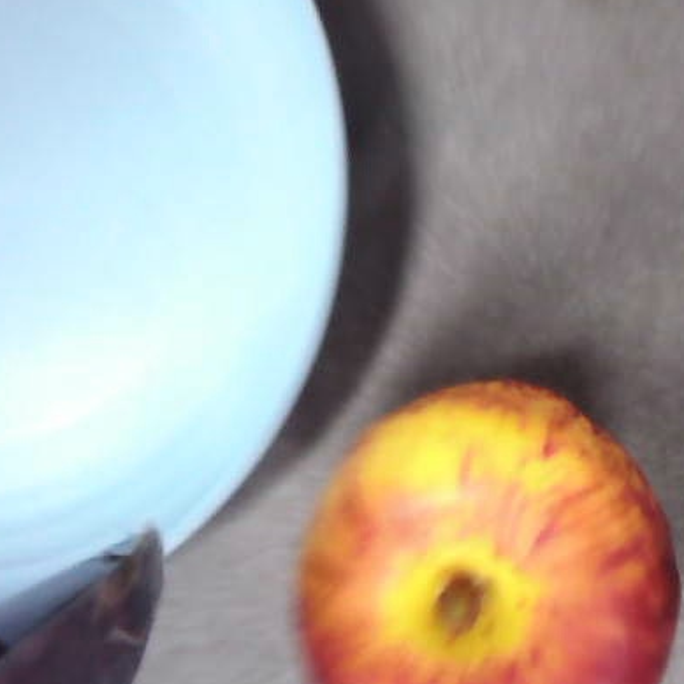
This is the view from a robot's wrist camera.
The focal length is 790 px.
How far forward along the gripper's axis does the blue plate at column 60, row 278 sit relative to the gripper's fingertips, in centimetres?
7.3 cm
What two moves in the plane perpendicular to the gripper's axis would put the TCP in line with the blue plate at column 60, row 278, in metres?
0.091 m to the left; 0.030 m up
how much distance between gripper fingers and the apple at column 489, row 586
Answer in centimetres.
1.0 cm
